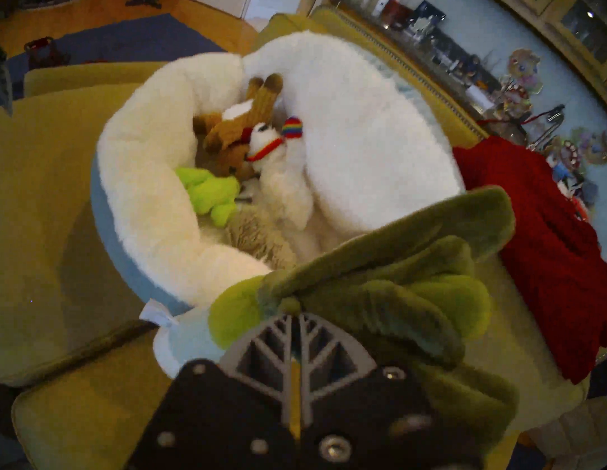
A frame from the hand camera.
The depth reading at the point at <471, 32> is 145.5 centimetres.
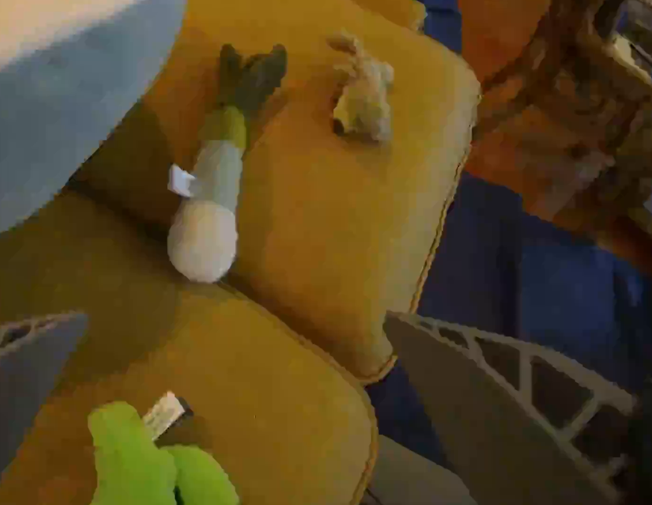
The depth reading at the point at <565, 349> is 138.5 centimetres.
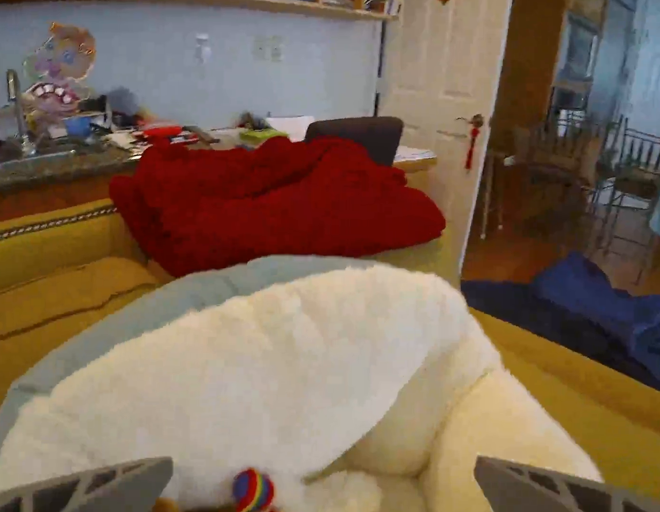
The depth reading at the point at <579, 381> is 87.3 centimetres.
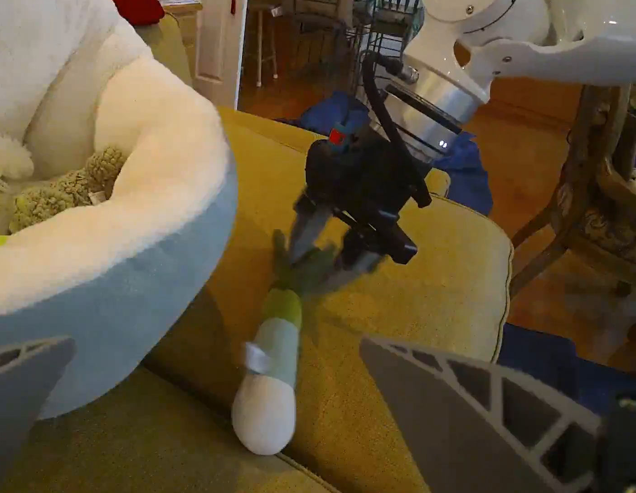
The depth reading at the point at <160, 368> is 42.8 centimetres.
